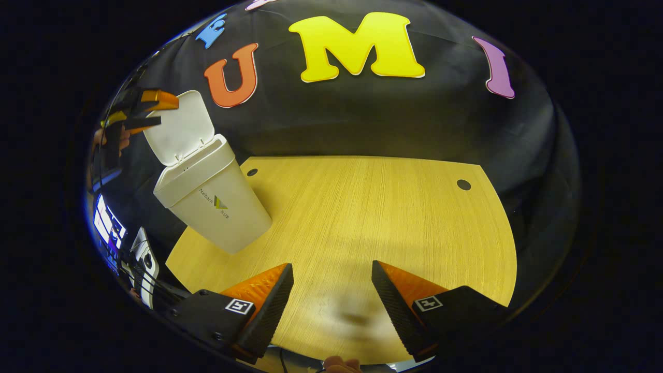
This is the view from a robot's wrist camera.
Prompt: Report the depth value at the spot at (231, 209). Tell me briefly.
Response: About 0.329 m.

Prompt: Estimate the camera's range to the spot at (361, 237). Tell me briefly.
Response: 0.386 m, roughly.

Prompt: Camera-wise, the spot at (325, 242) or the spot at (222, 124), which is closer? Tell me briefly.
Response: The spot at (325, 242), by the look of it.

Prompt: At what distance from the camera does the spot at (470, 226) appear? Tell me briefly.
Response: Estimated at 0.328 m.

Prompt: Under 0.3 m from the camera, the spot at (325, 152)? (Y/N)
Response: N.

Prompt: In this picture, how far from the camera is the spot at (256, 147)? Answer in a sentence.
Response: The spot at (256, 147) sits about 0.667 m away.

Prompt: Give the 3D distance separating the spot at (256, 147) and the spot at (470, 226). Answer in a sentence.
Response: I'd say 0.859 m.

